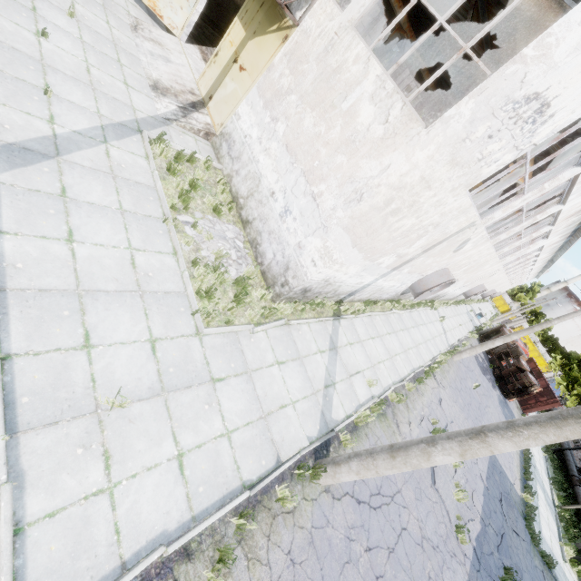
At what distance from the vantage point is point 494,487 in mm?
13711

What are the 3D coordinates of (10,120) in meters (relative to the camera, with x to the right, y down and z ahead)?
(-5.25, -3.19, 5.45)

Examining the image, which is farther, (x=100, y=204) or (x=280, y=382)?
(x=280, y=382)

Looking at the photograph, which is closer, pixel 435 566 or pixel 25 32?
pixel 25 32

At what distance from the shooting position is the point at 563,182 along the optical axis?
29.9 feet

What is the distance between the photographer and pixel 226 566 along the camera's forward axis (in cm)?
421

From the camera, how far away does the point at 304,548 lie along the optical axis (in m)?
5.45

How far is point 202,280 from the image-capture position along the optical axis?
681 centimetres

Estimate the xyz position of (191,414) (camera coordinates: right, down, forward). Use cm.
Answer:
(-177, 220, 516)

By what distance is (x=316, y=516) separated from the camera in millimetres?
5984

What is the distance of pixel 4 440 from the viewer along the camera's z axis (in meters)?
3.33

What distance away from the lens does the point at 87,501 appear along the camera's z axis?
368 cm

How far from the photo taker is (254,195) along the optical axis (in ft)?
29.6

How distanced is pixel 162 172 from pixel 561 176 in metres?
11.1

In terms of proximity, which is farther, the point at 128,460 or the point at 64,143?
the point at 64,143

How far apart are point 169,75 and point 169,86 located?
70 cm

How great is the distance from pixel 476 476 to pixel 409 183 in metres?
13.7

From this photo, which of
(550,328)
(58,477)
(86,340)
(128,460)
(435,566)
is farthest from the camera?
(550,328)

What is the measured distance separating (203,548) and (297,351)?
15.2ft

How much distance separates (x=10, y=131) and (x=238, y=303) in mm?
5393

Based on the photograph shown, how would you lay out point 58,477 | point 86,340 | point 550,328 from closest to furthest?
point 58,477 → point 86,340 → point 550,328

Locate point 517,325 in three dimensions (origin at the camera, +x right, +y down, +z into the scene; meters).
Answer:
(61.26, 9.41, 78.25)

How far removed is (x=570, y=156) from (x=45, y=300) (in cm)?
1179
